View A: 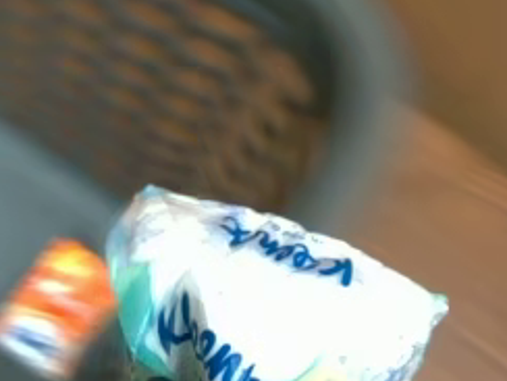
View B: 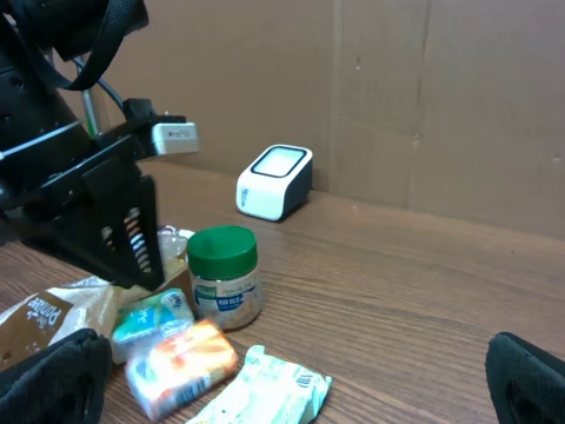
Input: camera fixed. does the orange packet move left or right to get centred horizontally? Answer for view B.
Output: Right
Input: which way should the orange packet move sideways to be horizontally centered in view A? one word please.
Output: Right
